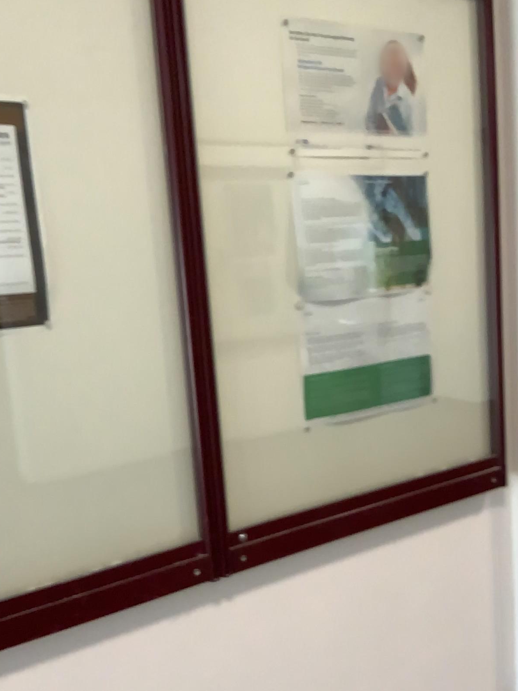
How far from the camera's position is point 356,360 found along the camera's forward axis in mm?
1727

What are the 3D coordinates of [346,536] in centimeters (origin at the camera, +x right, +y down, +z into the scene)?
(22, 49, 177)

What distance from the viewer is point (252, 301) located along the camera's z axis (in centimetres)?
157

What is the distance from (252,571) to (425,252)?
0.91 meters

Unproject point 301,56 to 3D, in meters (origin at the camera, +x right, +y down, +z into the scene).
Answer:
(0.10, -0.65, 1.59)

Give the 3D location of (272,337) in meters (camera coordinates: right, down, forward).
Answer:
(0.03, -0.02, 1.60)

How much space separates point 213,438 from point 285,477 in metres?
0.24

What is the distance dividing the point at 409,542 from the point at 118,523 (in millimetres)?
853

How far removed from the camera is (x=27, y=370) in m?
1.32

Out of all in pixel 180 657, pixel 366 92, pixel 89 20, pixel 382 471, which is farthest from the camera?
pixel 382 471

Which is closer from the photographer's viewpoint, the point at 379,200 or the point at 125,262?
the point at 125,262

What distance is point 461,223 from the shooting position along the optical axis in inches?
74.3

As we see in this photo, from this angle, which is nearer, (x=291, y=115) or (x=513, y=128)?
(x=291, y=115)

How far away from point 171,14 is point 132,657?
132 centimetres

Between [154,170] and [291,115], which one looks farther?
[291,115]

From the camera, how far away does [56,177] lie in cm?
132

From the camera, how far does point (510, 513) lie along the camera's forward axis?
2048 mm

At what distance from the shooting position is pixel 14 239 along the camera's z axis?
1.28 metres

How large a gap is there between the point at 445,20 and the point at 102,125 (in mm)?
983

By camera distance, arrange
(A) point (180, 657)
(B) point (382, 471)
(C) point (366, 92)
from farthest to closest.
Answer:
(B) point (382, 471)
(C) point (366, 92)
(A) point (180, 657)

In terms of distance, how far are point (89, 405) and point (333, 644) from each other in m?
0.92

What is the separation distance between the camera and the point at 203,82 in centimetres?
147

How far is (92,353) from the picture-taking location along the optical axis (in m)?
1.38
